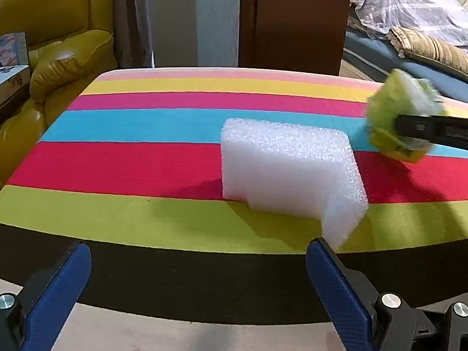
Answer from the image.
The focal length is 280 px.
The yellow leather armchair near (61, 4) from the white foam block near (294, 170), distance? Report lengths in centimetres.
About 133.7 centimetres

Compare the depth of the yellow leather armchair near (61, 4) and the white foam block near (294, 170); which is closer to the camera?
The white foam block

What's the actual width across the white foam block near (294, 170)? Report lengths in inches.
About 2.4 inches

